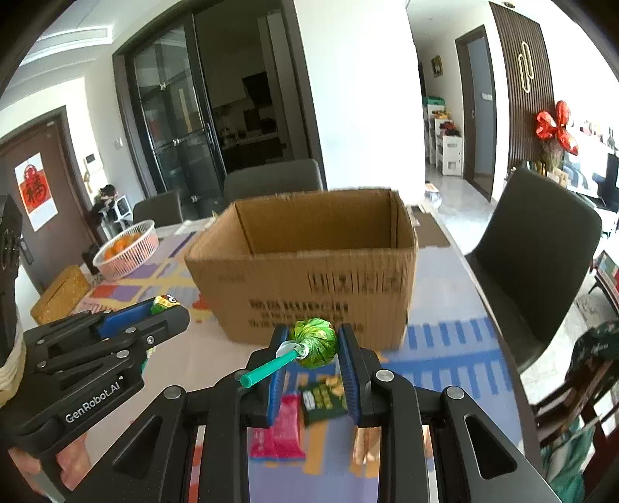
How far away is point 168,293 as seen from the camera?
0.43 m

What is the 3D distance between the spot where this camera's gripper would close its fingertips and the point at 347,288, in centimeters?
8.2

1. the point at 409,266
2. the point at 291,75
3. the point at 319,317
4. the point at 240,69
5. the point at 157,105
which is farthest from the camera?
the point at 240,69

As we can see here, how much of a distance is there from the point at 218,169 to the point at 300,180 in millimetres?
1060

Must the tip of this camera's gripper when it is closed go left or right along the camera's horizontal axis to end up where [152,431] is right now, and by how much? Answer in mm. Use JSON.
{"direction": "left", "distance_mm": 48}

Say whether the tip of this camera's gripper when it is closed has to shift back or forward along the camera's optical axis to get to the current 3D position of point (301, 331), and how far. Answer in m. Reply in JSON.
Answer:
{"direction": "back", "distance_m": 0.024}

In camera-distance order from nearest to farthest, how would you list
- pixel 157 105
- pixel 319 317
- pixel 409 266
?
pixel 409 266 < pixel 319 317 < pixel 157 105

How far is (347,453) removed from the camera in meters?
0.18

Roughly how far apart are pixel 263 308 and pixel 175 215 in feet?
2.55

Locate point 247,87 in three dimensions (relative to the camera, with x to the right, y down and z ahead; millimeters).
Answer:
(-967, -2615, 2670)

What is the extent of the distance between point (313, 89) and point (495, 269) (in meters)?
1.19

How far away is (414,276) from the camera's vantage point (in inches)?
7.44

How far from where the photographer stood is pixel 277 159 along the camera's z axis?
10.562 feet

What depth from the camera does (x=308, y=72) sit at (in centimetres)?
95.7

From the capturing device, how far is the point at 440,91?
2665mm

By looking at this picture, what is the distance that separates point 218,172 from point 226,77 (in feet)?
8.04

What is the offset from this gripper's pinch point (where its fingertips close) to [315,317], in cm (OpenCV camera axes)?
(0.1, 1.5, 10.8)

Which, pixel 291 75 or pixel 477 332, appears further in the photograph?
pixel 291 75

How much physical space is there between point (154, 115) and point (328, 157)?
4.765 feet

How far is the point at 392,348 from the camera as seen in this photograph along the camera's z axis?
0.26 metres

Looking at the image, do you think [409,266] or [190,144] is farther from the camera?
[190,144]

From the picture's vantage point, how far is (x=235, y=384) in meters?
0.07

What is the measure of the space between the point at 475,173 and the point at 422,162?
7.724 feet

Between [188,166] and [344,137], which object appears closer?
[344,137]

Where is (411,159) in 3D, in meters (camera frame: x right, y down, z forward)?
(0.557, -0.608, 1.175)

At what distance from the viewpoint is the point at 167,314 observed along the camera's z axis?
4.96 inches

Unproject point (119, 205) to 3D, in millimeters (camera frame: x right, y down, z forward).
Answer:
(-1751, -550, 1580)
